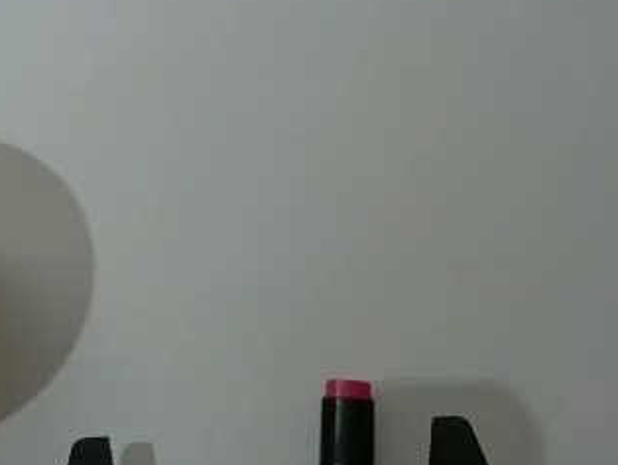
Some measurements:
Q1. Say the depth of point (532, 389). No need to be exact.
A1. 235 mm

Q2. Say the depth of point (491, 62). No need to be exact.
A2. 266 mm

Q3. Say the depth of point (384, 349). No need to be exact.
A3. 233 mm

